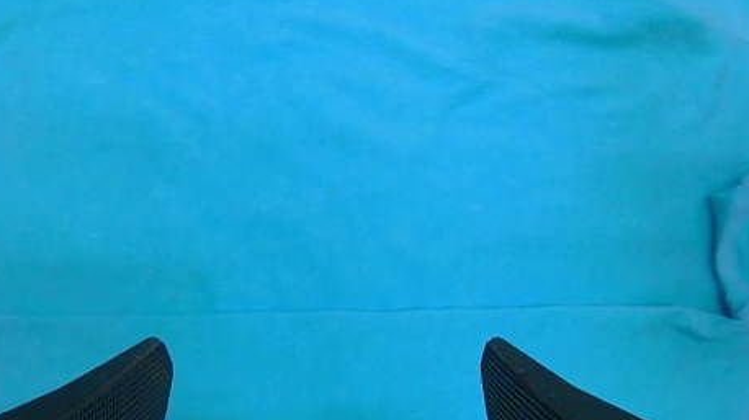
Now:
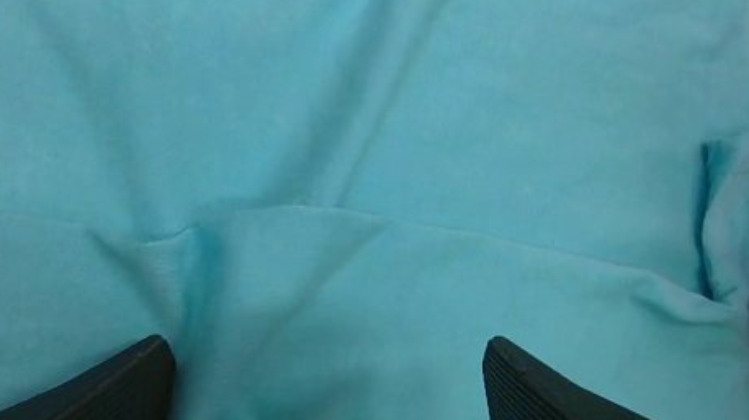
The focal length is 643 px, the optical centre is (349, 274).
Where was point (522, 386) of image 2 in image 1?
on the gripper
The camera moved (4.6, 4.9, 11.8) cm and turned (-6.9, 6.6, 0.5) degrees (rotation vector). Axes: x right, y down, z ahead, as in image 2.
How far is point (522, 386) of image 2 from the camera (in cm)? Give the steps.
Same point in image 1: it moves with the camera, so can't triangulate
Depth ≈ 11.9 cm
